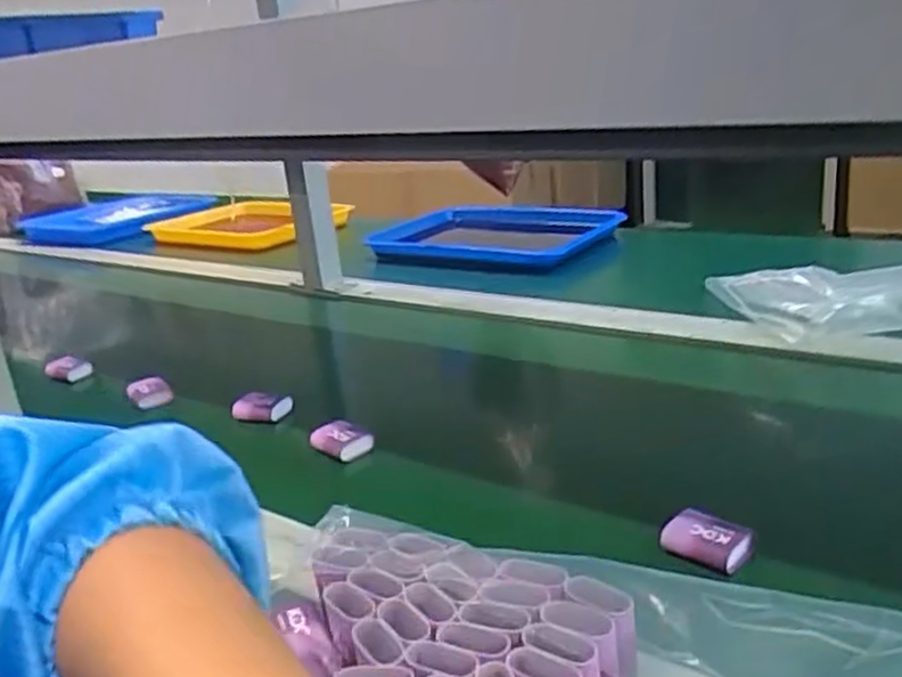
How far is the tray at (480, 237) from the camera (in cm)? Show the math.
Opposite edges: (369, 234), (606, 239)
True size: about 35.3 cm
Size in the image = sqrt((606 - 369)^2 + (239 - 234)^2) = 237 px
Focal length: about 810 px
Depth = focal length * true size / size in the image = 810 * 35.3 / 237 = 120.6 cm
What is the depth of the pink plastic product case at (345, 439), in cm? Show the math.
Opposite edges: (316, 428), (369, 453)
True size: about 4.6 cm
Size in the image = sqrt((369 - 316)^2 + (453 - 428)^2) = 59 px
Depth = focal length * true size / size in the image = 810 * 4.6 / 59 = 63.2 cm
